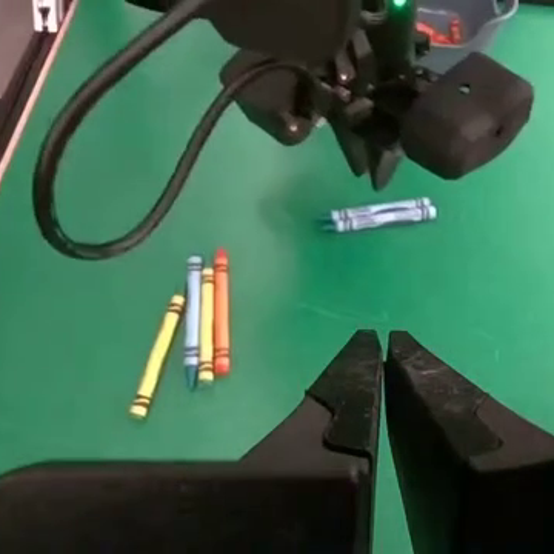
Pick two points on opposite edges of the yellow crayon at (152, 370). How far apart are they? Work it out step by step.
Actual span: about 7.8 cm
Opposite edges: (136, 417), (178, 295)
Span in the image = sqrt((178 - 136)^2 + (417 - 295)^2) = 129 px
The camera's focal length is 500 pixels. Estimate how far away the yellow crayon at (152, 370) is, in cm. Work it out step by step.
Distance from the camera = focal length * actual span / span in the image = 500 * 7.8 / 129 = 30.2 cm
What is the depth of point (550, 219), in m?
0.395
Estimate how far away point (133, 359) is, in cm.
30.2
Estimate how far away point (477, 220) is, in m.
0.386
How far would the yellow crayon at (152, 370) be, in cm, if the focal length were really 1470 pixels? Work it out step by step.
Distance from the camera = focal length * actual span / span in the image = 1470 * 7.8 / 129 = 88.9 cm
